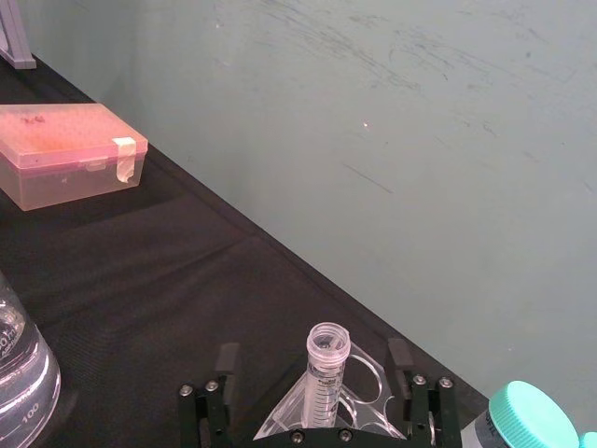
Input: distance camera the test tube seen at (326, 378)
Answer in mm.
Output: Roughly 152 millimeters from the viewpoint.
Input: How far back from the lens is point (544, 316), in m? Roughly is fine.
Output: It's roughly 0.60 meters from the lens.
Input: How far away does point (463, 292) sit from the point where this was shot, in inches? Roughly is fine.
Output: About 26 inches.
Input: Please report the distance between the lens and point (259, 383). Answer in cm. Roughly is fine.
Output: It's roughly 27 centimeters from the lens.
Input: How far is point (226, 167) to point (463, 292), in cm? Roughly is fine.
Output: Close to 56 centimeters.
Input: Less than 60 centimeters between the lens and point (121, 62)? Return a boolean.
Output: False
